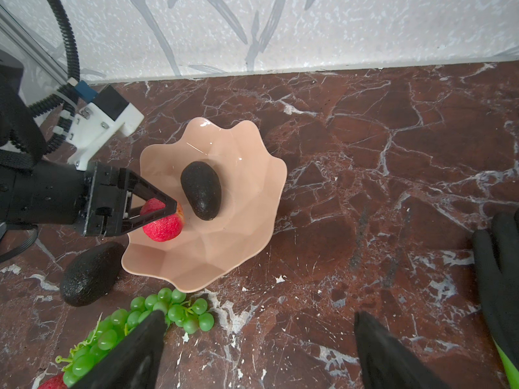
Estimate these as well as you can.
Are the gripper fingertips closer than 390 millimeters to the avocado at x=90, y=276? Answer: yep
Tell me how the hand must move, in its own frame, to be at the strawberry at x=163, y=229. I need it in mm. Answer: 119 millimeters to the left / 80 millimeters down / 179 millimeters forward
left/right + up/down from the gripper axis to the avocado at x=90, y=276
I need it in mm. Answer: 227 millimeters to the left / 142 millimeters down
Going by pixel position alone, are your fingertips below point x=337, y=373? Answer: nope
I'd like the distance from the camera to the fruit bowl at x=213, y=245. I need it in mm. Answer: 321 millimeters
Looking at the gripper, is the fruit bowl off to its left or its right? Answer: left
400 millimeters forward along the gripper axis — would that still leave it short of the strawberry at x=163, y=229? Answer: nope
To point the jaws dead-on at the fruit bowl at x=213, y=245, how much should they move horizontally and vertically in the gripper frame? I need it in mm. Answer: 60 millimeters to the left / 118 millimeters down
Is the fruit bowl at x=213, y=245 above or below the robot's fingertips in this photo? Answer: above
